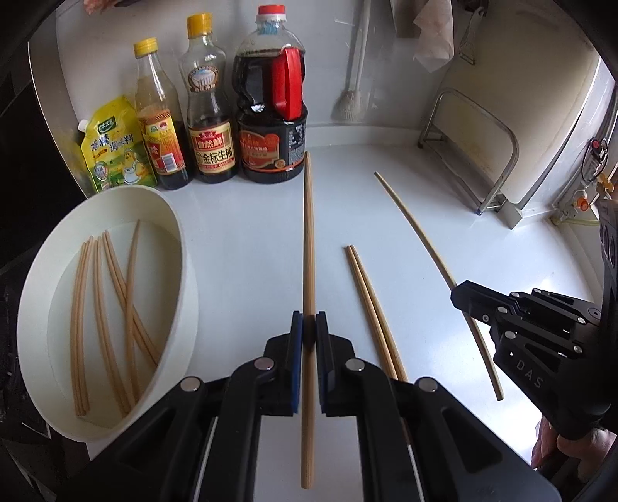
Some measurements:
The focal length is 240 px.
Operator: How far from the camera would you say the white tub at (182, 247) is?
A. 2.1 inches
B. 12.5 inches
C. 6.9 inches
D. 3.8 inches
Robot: C. 6.9 inches
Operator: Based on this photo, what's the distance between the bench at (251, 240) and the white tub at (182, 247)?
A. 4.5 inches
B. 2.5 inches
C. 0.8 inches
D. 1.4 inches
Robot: A. 4.5 inches
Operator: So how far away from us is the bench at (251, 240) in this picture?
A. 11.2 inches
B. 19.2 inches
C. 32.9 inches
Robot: A. 11.2 inches
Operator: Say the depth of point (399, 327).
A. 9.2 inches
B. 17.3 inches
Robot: A. 9.2 inches
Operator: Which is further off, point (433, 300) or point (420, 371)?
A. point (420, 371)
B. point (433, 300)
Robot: B. point (433, 300)
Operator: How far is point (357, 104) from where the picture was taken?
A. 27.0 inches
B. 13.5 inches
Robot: B. 13.5 inches
